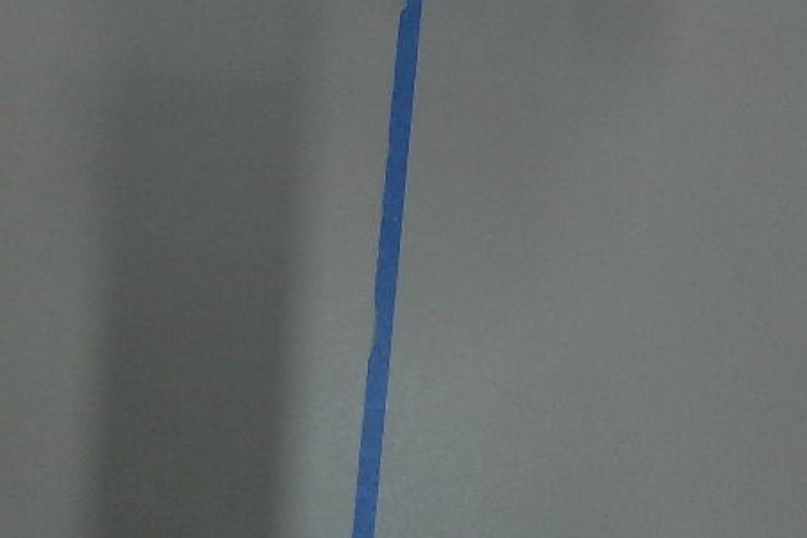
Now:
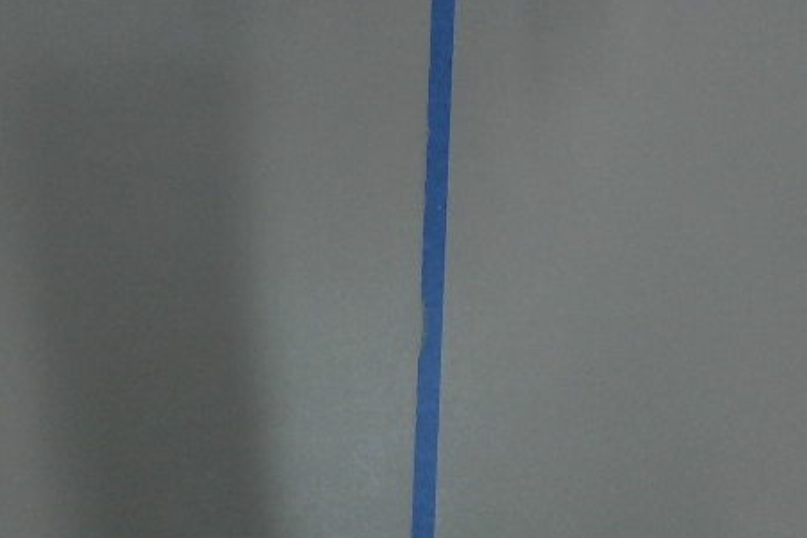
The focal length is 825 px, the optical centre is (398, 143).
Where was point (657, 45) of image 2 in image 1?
[606, 81]
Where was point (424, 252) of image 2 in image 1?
[379, 261]
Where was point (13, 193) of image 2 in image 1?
[15, 183]
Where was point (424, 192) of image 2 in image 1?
[382, 204]
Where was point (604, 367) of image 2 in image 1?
[543, 380]
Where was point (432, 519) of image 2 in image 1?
[374, 513]
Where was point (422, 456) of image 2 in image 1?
[367, 452]
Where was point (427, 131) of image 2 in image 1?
[388, 148]
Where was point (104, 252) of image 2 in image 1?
[90, 241]
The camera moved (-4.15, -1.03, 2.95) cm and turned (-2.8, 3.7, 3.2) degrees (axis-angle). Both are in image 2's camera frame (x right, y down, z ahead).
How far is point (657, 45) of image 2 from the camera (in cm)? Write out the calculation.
In image 1: (606, 81)
Lens distortion: small
Corrected for the turn = (606, 81) rotated by (2.8, -3.7, -3.2) degrees = (546, 31)
Shift in x = 546 - 657 = -111 px
Pixels from centre = 546 - 398 = 148 px
Depth = (focal length * move right - pixels from centre * move ahead) / shift = (825 * (-4.15) - 148 * 2.95) / (-111) = (-3423.75 - 436.6) / (-111) = -3860.35 / (-111) = 34.8 cm
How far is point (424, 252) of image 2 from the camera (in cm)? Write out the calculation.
In image 1: (379, 261)
Lens distortion: small
Corrected for the turn = (379, 261) rotated by (2.8, -3.7, -3.2) degrees = (331, 223)
Shift in x = 331 - 424 = -93 px
Pixels from centre = 331 - 398 = -67 px
Depth = (focal length * move right - pixels from centre * move ahead) / shift = (825 * (-4.15) - (-67) * 2.95) / (-93) = (-3423.75 - (-197.65)) / (-93) = -3226.1 / (-93) = 34.7 cm
